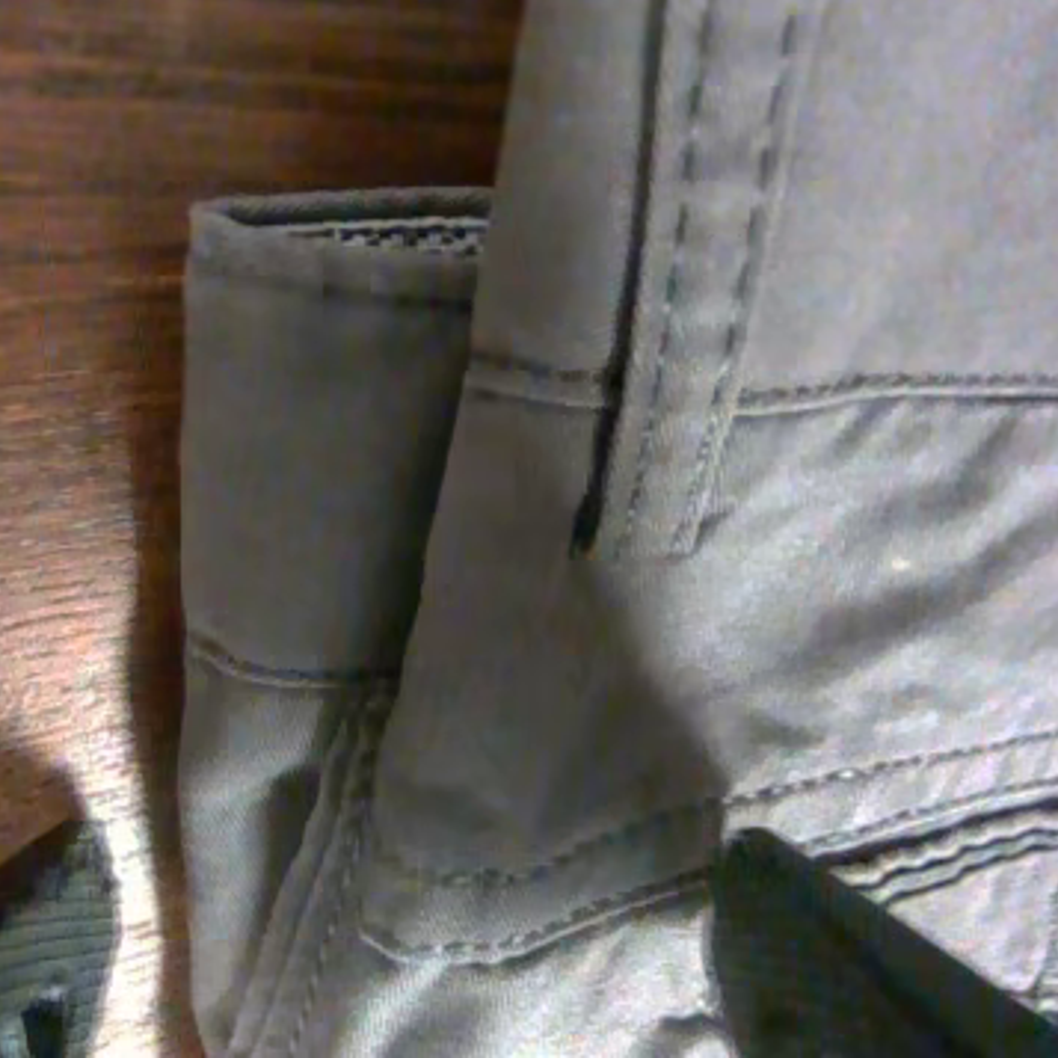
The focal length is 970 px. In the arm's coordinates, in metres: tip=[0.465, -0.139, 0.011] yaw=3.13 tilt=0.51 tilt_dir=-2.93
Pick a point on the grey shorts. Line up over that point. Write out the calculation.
Grey shorts: at (777, 454)
Where the gripper would land: (407, 873)
Error right in the picture ≈ 0.025 m
Error up in the picture ≈ 0.043 m
Picture right, in the arm's axes = (cos(yaw), sin(yaw)) = (cos(3.13), sin(3.13)) = (-1.000, 0.012)
Picture up, in the arm's axes = (-sin(yaw), cos(yaw)) = (-0.012, -1.000)
Move = error right · picture right + error up · picture up = 0.025 · (-1.000, 0.012) + 0.043 · (-0.012, -1.000) = (-0.026, -0.043) m
New position = tip + move = (0.465, -0.139) + (-0.026, -0.043) = (0.439, -0.182) m
Distance to move = √((-0.026)² + (-0.043)²) = 0.050 m
Lined up already (within 0.02 m)? 0.050 ≥ 0.02, so no
